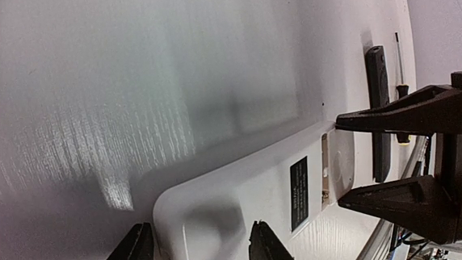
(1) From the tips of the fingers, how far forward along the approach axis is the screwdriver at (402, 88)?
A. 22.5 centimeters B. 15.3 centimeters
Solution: A
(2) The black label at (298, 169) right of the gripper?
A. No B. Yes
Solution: B
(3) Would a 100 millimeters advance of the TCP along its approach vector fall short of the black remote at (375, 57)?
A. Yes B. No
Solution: A
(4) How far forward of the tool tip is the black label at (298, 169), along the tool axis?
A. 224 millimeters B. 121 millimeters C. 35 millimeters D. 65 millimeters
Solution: C
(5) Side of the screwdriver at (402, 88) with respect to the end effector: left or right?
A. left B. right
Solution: B
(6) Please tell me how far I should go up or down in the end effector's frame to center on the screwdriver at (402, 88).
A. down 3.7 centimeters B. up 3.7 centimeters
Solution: A
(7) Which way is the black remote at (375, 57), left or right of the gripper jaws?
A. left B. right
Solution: B
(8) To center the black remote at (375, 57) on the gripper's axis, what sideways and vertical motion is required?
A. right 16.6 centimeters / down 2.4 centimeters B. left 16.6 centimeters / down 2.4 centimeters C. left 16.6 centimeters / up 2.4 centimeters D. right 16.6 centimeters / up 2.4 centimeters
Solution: D
